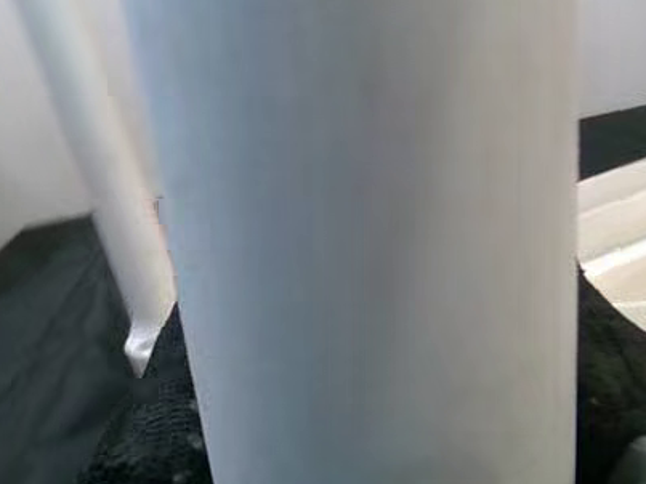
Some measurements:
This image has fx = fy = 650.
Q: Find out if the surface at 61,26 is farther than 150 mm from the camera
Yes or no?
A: Yes
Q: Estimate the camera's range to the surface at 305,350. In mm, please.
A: About 57 mm.
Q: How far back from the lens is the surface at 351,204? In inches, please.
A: 2.2 in, roughly.
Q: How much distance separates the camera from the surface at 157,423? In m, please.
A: 0.063 m or so.
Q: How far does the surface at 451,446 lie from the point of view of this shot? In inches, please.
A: Close to 2.3 in.
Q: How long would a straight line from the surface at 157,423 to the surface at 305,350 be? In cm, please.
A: I'd say 1.8 cm.
